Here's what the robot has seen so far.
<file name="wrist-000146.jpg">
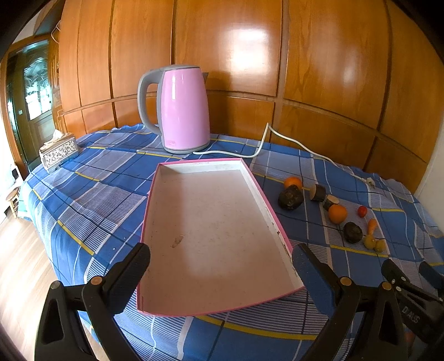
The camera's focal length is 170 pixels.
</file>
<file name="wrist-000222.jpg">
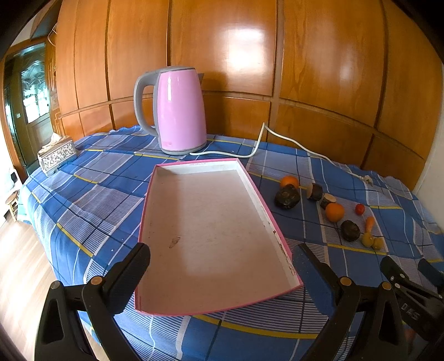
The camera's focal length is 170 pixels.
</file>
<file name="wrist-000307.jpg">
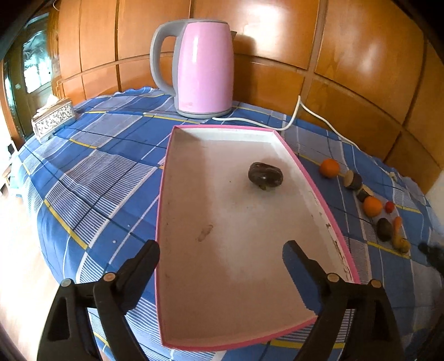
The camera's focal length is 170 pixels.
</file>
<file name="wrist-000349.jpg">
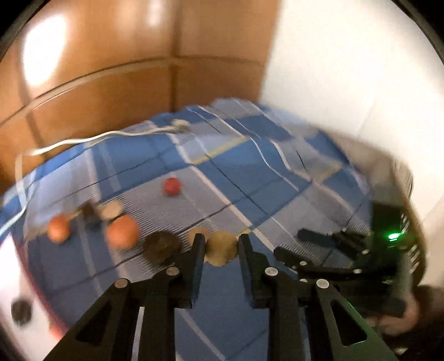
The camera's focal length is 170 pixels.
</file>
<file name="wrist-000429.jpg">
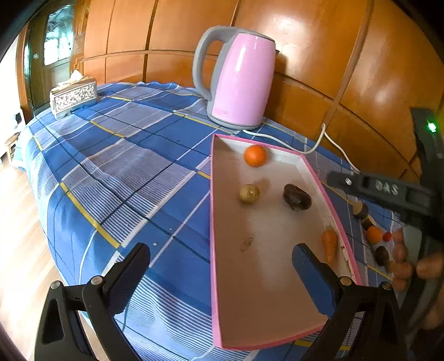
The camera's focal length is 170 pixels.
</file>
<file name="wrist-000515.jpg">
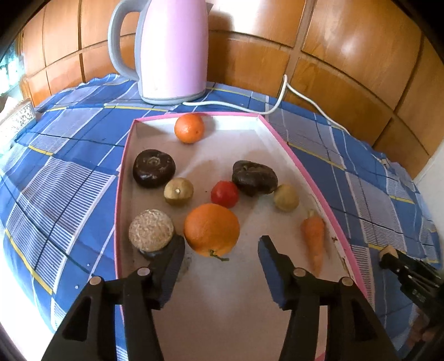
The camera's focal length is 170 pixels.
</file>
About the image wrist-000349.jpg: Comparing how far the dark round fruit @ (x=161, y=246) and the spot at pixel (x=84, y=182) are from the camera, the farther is the spot at pixel (x=84, y=182).
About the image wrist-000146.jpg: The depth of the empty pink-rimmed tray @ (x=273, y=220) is 24 cm.
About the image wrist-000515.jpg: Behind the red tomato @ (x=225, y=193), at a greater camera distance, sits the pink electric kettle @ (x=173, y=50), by 6 cm.
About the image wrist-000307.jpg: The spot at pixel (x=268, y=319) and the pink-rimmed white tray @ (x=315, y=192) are 16 cm apart.
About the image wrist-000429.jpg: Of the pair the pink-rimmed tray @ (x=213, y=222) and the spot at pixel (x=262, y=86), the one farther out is the spot at pixel (x=262, y=86).
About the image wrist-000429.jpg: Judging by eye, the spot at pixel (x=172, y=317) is 12 cm from the camera.
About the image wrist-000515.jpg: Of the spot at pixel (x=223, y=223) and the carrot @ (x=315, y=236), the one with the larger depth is the carrot @ (x=315, y=236).
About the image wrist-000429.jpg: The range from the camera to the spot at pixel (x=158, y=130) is 32 cm.
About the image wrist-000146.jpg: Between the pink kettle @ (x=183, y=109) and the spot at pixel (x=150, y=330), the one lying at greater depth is the pink kettle @ (x=183, y=109).
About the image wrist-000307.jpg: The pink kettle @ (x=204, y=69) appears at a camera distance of 29 cm.
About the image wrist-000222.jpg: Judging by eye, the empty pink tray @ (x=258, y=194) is 29 cm from the camera.
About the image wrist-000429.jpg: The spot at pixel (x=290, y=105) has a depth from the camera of 45 cm.
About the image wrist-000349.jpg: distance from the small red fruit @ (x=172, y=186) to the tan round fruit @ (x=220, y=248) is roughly 15 cm
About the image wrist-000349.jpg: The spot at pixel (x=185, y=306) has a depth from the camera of 6 cm.
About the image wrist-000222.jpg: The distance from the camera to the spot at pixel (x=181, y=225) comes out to 26 cm.
